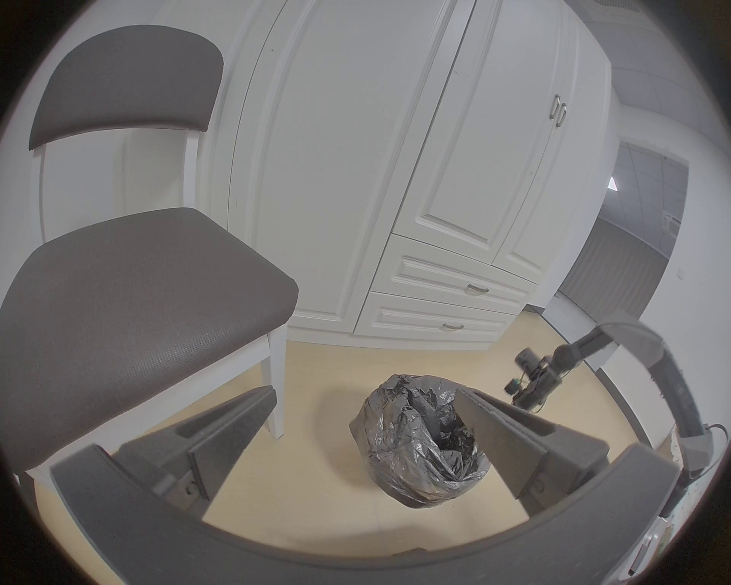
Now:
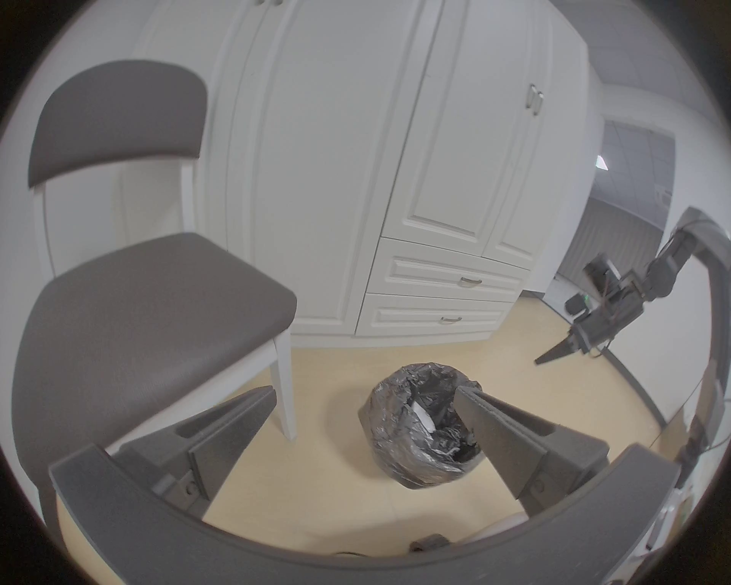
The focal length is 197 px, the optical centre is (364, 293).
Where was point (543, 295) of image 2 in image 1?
[542, 310]
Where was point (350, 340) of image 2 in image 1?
[348, 339]
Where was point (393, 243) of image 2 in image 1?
[404, 241]
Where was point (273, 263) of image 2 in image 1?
[274, 250]
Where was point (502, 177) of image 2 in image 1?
[520, 186]
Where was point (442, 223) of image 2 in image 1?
[456, 226]
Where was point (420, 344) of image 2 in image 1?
[418, 349]
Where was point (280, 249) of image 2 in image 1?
[284, 235]
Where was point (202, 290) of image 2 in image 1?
[190, 268]
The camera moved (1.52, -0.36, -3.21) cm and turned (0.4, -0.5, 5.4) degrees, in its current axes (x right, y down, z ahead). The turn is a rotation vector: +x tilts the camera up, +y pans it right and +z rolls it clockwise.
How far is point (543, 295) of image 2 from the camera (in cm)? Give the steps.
Match in image 1: (542, 310)
Lens distortion: too large to triangulate
Depth by eye ≈ 186.7 cm
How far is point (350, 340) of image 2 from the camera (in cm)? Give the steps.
Match in image 1: (348, 339)
Lens distortion: small
With the camera's turn undone = (348, 339) rotated by (-0.4, 0.5, -5.4) degrees = (354, 342)
Shift in x = 354 - 350 = 4 px, too small to triangulate
Depth by eye ≈ 72.9 cm
